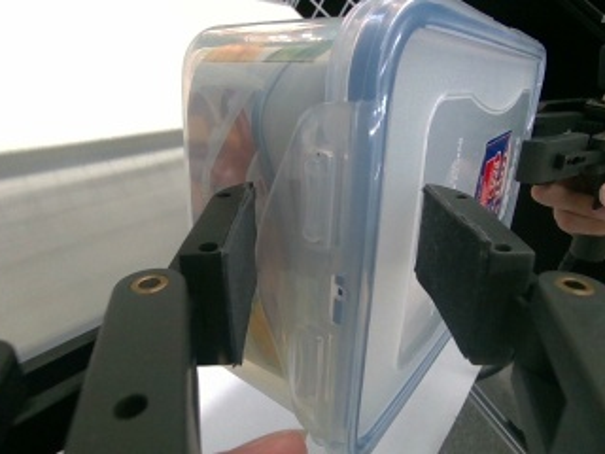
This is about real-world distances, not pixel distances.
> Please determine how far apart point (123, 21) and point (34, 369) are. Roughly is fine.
66 cm.
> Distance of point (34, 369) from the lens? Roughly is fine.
7 cm.
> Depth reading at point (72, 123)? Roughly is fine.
43 cm.
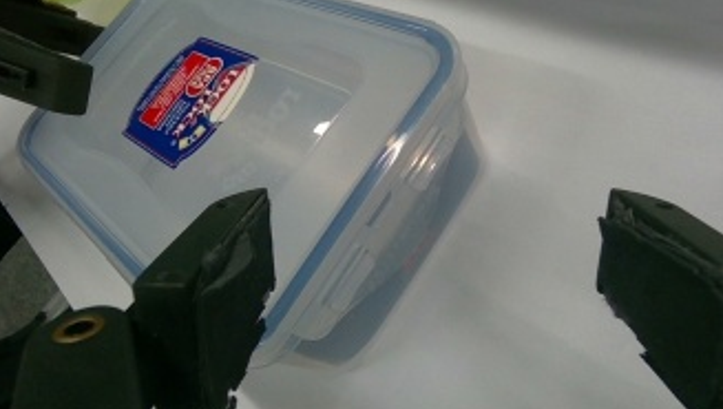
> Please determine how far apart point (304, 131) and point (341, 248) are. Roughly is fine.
4 cm.
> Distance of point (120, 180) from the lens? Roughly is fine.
18 cm.
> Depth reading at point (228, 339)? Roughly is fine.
8 cm.
